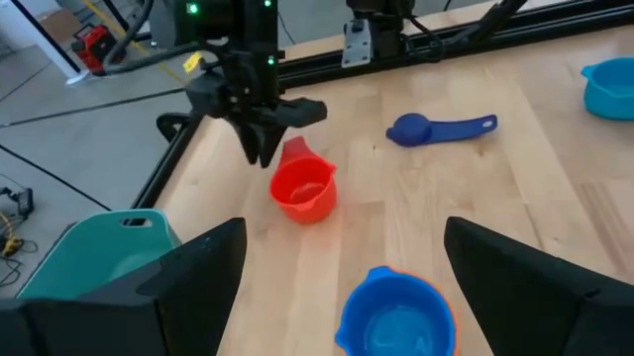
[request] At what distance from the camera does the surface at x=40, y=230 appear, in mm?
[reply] 2048 mm
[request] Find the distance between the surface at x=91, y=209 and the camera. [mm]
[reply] 2034 mm
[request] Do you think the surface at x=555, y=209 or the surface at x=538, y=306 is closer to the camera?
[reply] the surface at x=538, y=306
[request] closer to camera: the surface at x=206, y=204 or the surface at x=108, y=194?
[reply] the surface at x=206, y=204
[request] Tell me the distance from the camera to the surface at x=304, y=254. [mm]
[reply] 355 mm
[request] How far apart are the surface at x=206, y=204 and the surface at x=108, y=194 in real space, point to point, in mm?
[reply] 2044 mm
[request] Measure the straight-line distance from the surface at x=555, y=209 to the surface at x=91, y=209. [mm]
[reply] 2419 mm
